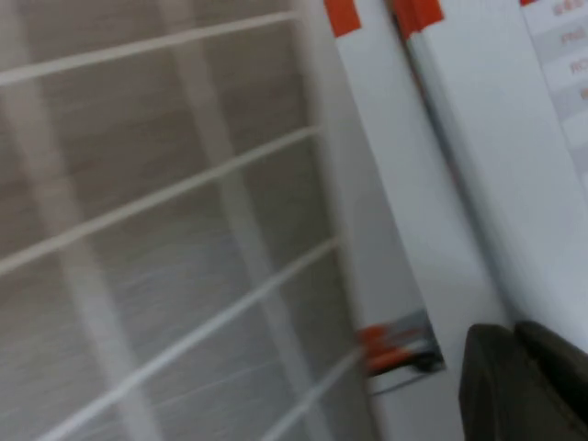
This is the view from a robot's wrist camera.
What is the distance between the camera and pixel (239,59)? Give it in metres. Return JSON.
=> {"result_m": 0.201}
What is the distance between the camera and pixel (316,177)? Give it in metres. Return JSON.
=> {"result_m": 0.217}
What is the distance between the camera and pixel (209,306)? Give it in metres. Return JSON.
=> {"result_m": 0.175}
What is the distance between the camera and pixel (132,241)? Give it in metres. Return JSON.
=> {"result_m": 0.161}
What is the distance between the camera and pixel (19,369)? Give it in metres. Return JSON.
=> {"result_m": 0.136}
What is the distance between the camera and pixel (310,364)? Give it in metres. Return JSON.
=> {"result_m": 0.199}
